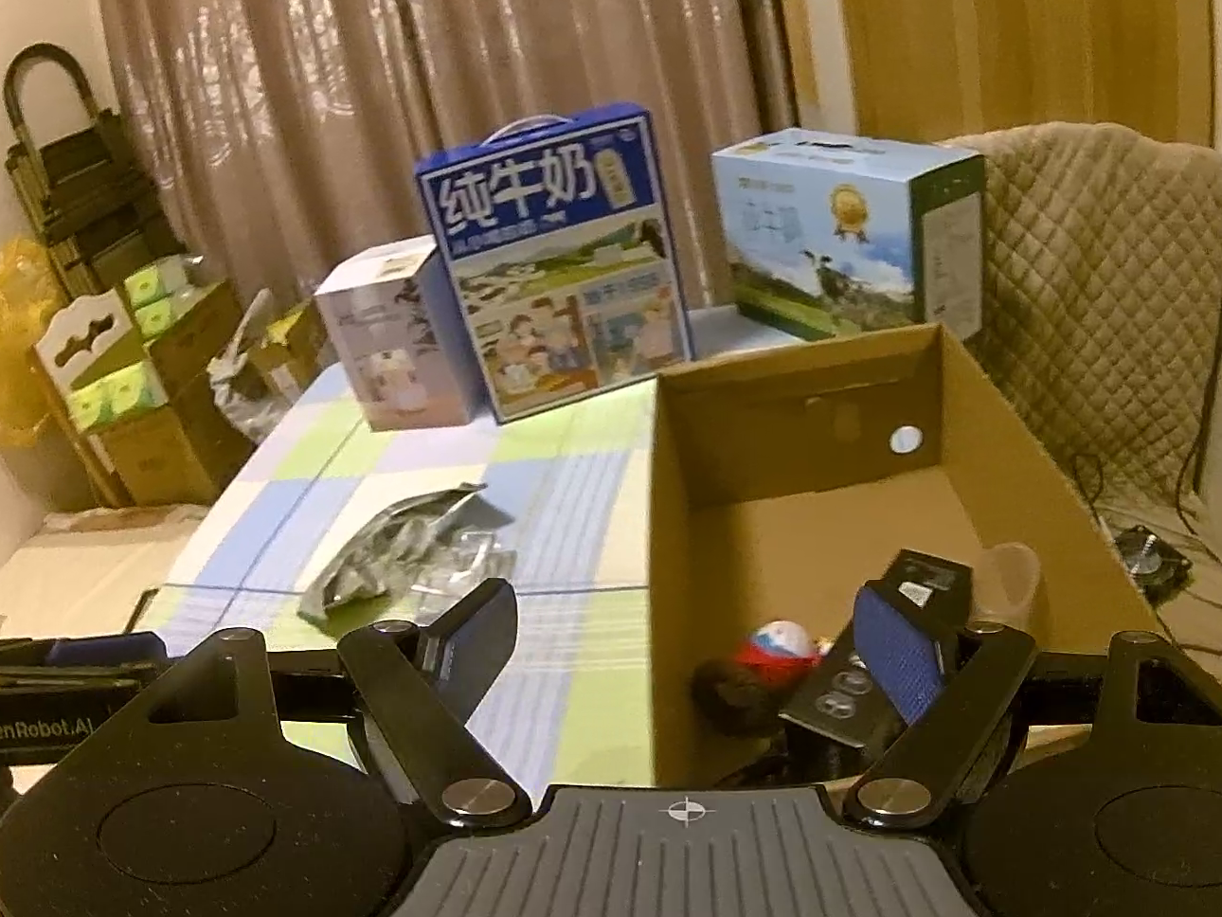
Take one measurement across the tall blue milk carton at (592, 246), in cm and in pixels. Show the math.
Physical span ≈ 21.8 cm
Endpoints: (456, 290), (668, 222)
Span in the image = √((668 − 456)² + (290 − 222)²) = 223 px
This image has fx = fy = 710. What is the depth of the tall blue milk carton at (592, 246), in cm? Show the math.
Distance = focal length × physical span ÷ span in the image = 710 × 21.8 ÷ 223 = 69.4 cm
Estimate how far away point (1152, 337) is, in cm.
77.8
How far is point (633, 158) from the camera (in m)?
0.643
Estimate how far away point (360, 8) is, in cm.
138.3
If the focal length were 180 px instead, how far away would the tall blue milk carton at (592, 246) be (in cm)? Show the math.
Distance = focal length × physical span ÷ span in the image = 180 × 21.8 ÷ 223 = 17.6 cm
